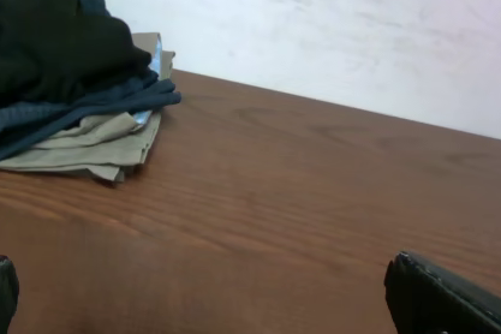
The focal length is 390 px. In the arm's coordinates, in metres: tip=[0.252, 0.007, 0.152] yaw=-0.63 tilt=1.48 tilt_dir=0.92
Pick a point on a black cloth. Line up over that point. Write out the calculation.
Black cloth: at (4, 43)
Where the gripper would land: below the image
Error right in the image ≈ -0.161 m
Error up in the image ≈ 0.262 m
Image right, in the arm's axes = (cos(yaw), sin(yaw)) = (cos(-0.63), sin(-0.63)) = (0.808, -0.589)
Image up, in the arm's axes = (-sin(yaw), cos(yaw)) = (0.589, 0.808)
Move = error right × image right + error up × image up = -0.161 × (0.808, -0.589) + 0.262 × (0.589, 0.808) = (0.024, 0.307) m
Goal = tip + move = (0.252, 0.007) + (0.024, 0.307) = (0.276, 0.314) m
Distance to move = √(0.024² + 0.307²) = 0.308 m
Lined up before the move (within 0.02 m)? 0.308 ≥ 0.02, so no
